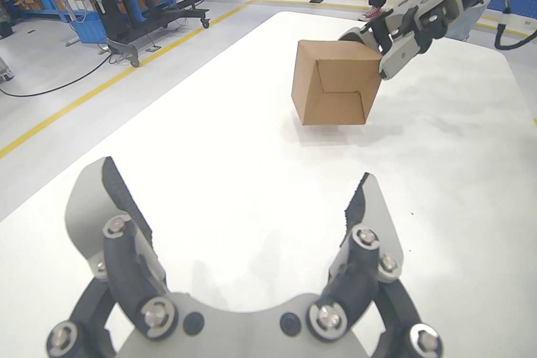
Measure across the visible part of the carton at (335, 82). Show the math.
Physical size ≈ 10.6 cm
Edges: (335, 124), (337, 40)
Size in the image = √((337 − 335)² + (124 − 40)²) = 84 px
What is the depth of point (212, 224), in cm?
24.7
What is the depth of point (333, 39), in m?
0.546
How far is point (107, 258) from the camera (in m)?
0.070
